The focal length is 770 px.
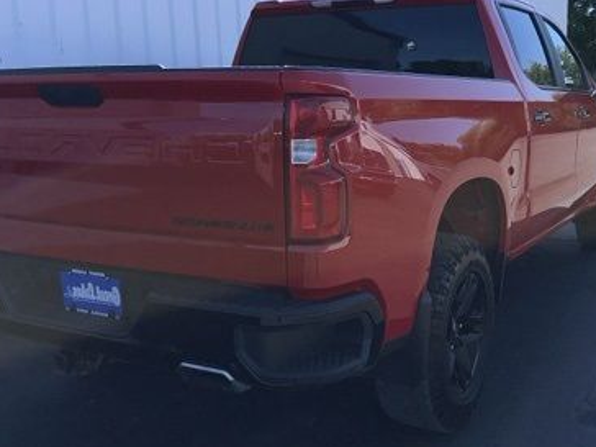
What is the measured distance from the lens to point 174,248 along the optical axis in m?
2.78

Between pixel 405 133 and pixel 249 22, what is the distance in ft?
7.23

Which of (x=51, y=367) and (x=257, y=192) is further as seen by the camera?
(x=51, y=367)

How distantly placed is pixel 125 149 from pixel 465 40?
2176 mm

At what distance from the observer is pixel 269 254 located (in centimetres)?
260

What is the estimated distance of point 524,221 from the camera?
419 cm

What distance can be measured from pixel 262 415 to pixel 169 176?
153 centimetres

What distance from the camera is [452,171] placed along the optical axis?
3234 millimetres

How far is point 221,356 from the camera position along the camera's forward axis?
270cm

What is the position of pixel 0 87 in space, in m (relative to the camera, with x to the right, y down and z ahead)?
(-1.19, -0.55, 3.16)

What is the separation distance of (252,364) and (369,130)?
89cm

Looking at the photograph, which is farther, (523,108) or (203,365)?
(523,108)

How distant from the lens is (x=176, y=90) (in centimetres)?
268

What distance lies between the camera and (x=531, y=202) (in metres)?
4.27

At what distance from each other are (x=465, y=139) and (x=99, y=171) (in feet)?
5.10

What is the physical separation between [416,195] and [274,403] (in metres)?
1.50

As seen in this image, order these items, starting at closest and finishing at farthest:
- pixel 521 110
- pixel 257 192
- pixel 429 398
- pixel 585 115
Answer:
pixel 257 192 → pixel 429 398 → pixel 521 110 → pixel 585 115

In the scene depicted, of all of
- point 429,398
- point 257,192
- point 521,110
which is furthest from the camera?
point 521,110

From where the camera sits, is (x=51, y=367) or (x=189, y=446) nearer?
(x=189, y=446)

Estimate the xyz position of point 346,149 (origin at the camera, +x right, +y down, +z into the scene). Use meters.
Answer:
(0.16, -0.25, 2.60)

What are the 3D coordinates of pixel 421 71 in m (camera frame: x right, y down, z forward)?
(0.69, -0.85, 4.23)

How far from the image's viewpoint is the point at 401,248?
2.89 metres

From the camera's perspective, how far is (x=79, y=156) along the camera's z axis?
296cm
